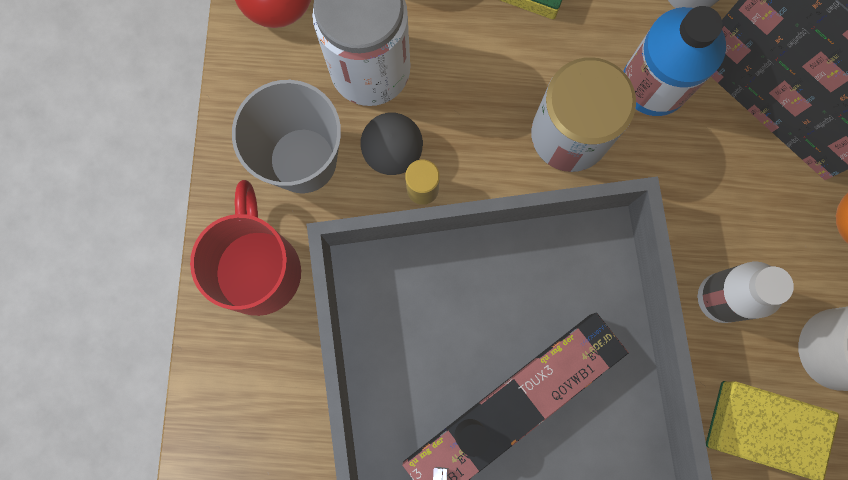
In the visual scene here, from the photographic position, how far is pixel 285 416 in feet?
2.563

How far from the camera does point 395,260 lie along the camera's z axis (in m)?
0.798

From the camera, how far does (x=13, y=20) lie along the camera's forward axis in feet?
5.447

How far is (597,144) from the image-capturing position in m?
0.709

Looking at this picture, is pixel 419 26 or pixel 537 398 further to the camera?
pixel 419 26

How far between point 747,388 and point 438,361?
269 mm

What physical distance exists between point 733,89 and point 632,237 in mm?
169

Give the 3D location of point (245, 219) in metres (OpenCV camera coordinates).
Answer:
(-0.150, -0.017, 0.728)

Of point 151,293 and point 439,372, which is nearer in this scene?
point 439,372

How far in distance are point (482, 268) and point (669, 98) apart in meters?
0.224

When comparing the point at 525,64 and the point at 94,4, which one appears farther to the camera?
the point at 94,4

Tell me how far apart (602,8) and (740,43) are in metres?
0.146

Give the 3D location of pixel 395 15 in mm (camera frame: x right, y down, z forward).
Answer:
(-22, -176, 679)

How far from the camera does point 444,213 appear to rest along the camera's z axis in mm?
732

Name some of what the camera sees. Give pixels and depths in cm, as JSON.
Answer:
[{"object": "bottle", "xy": [744, 292], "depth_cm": 69.8}, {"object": "mug", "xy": [245, 261], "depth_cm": 79.8}]

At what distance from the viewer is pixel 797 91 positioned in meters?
0.733

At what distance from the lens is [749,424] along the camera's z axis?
745 millimetres

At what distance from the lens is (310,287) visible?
79.8 cm
